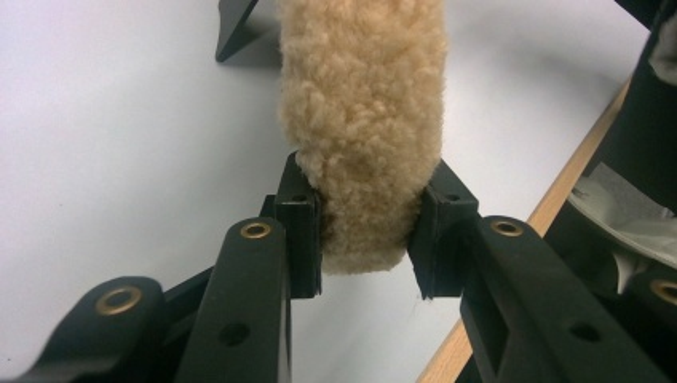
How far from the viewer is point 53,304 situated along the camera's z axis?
0.114 meters

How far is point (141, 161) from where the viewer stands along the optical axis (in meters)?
0.147

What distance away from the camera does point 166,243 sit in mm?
135

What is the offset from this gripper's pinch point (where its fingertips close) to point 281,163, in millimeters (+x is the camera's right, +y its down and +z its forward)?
(-33, -9, 62)

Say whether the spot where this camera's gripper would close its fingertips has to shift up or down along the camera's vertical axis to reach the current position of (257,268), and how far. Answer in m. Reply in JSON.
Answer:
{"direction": "down", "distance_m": 0.019}

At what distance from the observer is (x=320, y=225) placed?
0.091 m

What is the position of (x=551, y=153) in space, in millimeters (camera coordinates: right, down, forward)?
(154, -27, 250)

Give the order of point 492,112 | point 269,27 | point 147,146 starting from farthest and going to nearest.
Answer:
1. point 492,112
2. point 269,27
3. point 147,146

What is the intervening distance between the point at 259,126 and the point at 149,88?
5.4cm

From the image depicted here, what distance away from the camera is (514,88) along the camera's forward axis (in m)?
0.275

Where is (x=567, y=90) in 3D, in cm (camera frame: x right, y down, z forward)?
(20.3, -9.0, 30.4)

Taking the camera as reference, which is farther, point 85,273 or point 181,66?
point 181,66

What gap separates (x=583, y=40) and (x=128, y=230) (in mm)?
454

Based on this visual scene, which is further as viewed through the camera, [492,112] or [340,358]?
[492,112]

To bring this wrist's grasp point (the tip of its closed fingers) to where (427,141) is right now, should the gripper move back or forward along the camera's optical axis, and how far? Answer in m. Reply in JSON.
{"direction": "back", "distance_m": 0.023}

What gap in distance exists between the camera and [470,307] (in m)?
0.080

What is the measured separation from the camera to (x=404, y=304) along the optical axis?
0.512 ft

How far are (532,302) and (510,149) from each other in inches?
8.06

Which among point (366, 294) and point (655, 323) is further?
point (366, 294)

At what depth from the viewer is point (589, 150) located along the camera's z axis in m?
0.278

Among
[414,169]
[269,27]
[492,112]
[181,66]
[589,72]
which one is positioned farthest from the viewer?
[589,72]

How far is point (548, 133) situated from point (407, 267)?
177 millimetres

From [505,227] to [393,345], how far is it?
89mm

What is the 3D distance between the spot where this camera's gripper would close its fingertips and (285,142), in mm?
78

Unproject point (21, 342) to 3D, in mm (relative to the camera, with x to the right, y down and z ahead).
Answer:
(-99, 47, 107)

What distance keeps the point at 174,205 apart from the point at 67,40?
0.099 meters

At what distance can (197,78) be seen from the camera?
177 mm
